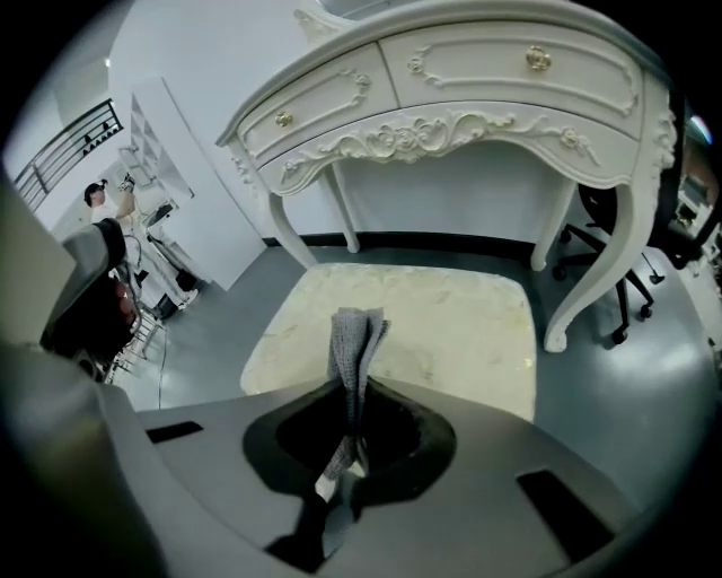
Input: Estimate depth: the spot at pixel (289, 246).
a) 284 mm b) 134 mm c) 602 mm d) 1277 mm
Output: c
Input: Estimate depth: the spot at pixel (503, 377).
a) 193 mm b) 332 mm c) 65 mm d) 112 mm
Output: d
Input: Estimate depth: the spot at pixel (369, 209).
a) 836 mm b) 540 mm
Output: a
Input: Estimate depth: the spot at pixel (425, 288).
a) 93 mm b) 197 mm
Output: b
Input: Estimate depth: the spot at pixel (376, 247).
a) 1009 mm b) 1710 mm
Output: a
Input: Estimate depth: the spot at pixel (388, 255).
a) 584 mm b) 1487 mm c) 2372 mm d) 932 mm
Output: d
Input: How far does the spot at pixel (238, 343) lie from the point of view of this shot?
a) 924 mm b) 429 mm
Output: a
